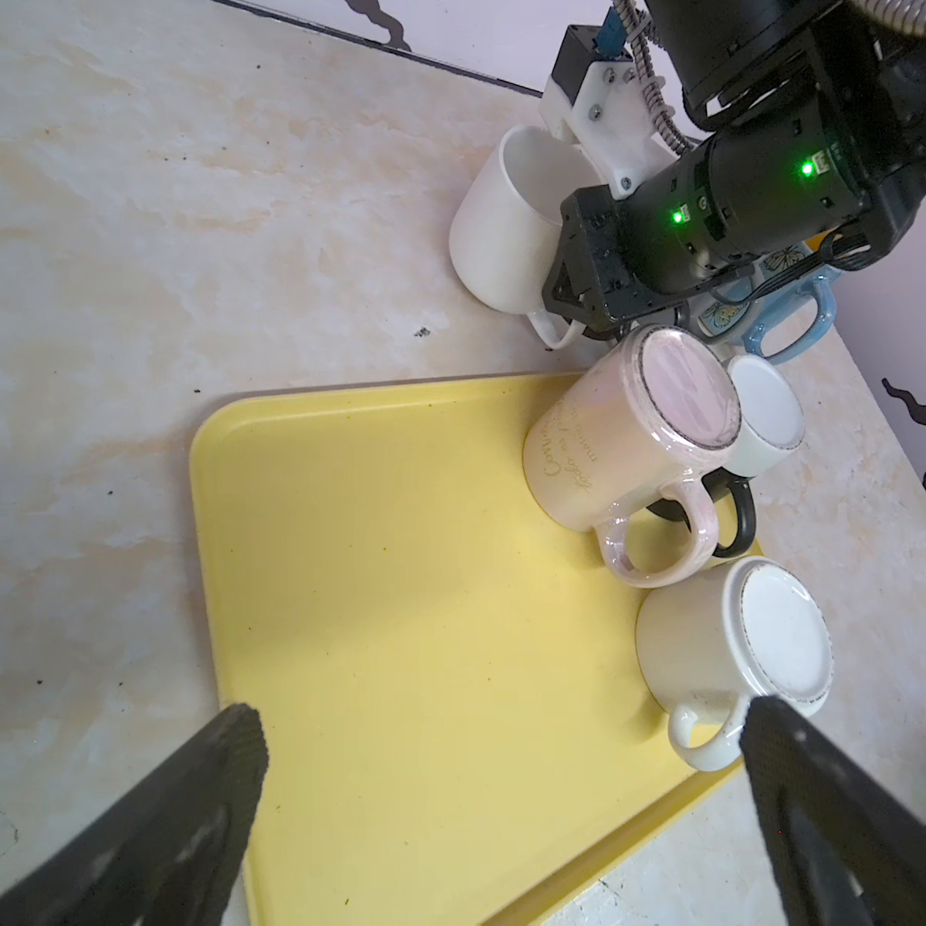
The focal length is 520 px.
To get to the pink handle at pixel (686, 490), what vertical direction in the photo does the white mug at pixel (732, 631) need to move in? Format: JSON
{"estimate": "up"}
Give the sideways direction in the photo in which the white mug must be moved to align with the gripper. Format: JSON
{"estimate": "left"}
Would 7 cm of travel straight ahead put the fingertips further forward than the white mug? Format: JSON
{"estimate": false}
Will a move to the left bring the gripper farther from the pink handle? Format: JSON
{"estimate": true}
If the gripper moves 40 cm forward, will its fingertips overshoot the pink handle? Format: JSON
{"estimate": true}
